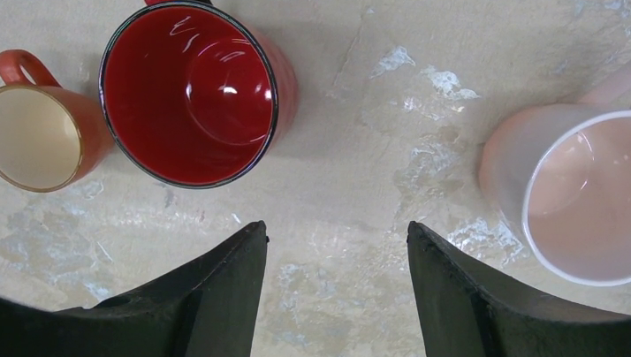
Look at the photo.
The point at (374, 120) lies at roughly 0.263 m from the camera.
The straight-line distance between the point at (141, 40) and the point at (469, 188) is 0.221 m.
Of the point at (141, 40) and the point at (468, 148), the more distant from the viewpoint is the point at (468, 148).
